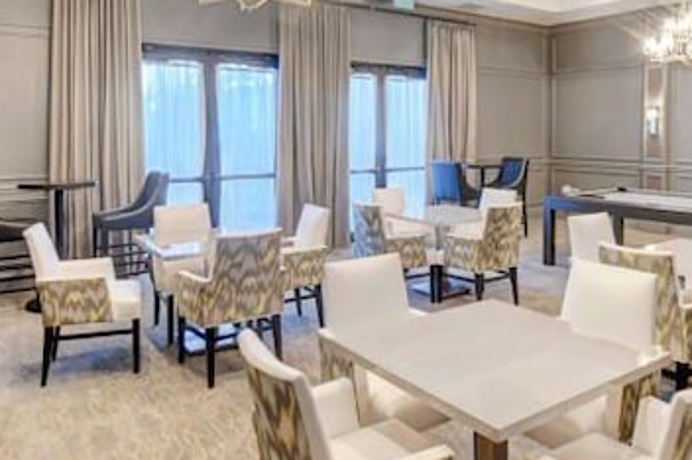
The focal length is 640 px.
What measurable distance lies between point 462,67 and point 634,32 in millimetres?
2520

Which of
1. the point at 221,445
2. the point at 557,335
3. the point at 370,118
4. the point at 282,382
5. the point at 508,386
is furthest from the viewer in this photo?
the point at 370,118

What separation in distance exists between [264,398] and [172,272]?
2850mm

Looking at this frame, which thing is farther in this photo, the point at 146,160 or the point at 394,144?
the point at 394,144

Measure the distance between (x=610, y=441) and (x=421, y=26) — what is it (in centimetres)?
716

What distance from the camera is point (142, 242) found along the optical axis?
5069mm

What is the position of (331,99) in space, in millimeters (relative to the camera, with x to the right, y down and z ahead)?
(-165, -1595, 7739)

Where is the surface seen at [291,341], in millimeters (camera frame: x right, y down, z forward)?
(-370, 783, 4834)

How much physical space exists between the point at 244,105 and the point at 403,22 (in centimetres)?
252

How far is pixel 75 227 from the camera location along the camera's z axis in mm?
6381

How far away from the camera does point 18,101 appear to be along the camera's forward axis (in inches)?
242

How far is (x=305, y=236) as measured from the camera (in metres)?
5.15

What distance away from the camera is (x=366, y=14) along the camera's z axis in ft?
26.4

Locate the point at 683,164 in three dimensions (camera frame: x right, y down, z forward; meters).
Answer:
(4.54, -0.88, 8.20)

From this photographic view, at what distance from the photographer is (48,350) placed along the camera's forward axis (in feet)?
13.6

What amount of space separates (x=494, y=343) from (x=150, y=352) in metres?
2.95

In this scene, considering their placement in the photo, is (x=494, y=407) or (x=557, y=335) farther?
(x=557, y=335)

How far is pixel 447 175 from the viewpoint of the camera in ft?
26.9

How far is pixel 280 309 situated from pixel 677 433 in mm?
3000

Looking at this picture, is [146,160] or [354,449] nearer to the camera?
[354,449]

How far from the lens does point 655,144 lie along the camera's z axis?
333 inches

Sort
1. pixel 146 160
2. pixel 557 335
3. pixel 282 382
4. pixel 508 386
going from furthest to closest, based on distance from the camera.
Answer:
pixel 146 160
pixel 557 335
pixel 508 386
pixel 282 382

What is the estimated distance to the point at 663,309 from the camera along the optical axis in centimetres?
336
